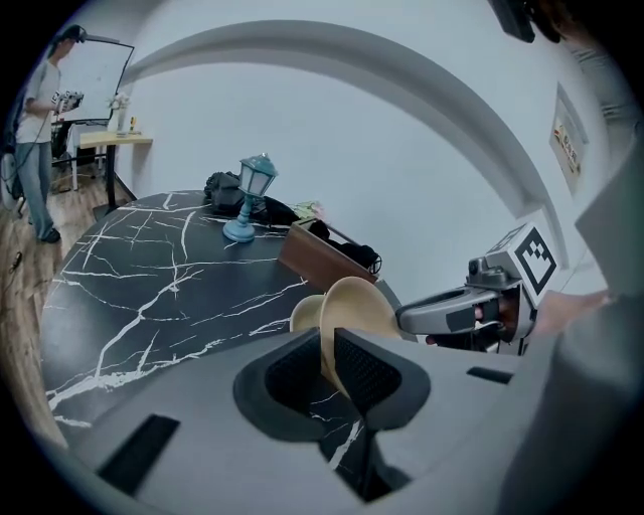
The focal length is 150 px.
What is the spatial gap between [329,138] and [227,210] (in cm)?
47.5

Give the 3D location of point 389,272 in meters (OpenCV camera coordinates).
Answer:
(0.319, 0.084, 0.695)

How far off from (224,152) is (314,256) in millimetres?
771

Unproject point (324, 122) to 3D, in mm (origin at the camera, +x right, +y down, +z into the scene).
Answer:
(2, -534, 494)

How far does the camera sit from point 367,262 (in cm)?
30.0

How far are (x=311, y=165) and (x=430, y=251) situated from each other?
2.149 feet

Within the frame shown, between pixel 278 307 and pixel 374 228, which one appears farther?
pixel 374 228

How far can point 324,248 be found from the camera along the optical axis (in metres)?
0.29

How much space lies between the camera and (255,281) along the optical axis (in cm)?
25.4

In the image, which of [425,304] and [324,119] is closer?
[425,304]

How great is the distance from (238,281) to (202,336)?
0.11m

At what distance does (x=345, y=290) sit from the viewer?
15.8 cm

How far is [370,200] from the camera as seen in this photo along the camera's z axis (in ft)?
1.93

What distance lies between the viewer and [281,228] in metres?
0.46

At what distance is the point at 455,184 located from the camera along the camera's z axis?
1.603ft

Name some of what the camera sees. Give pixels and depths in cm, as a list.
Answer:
- held bowl [361, 301]: 16.7 cm

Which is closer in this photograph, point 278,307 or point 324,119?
point 278,307

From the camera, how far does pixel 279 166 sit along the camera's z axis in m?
0.60
